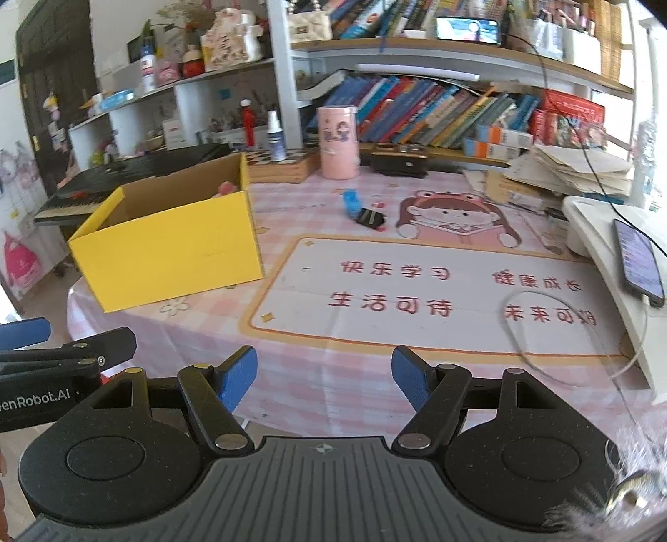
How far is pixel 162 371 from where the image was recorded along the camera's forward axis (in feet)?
1.42

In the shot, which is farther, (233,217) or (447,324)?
(233,217)

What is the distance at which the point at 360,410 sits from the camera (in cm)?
29.9

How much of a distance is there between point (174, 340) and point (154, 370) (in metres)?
0.16

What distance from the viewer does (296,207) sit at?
0.56 m

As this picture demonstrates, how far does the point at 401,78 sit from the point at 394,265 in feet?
1.89

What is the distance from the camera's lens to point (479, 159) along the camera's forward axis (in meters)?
0.66

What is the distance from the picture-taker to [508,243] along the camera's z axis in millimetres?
411

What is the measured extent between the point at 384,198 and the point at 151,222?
1.353ft

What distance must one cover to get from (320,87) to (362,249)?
0.53 m

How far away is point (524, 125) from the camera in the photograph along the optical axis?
24.14 inches

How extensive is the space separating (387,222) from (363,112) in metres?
0.43

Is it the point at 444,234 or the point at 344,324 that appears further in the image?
the point at 444,234

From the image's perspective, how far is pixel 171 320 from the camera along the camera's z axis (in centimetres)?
33.8

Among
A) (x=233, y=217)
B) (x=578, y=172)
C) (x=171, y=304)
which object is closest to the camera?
(x=233, y=217)

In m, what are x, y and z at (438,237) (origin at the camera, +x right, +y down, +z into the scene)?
(0.174, -0.059, 0.438)

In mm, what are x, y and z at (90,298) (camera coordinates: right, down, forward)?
(-370, 34, 398)

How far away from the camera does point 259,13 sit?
24.86 inches

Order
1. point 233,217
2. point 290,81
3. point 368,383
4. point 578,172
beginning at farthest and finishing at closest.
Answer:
point 290,81
point 578,172
point 233,217
point 368,383

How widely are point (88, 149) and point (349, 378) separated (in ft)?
5.39

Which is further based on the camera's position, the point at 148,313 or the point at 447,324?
the point at 148,313

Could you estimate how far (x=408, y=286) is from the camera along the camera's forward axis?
35.4 centimetres

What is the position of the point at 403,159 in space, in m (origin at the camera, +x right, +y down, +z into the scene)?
(0.181, -0.261, 0.639)
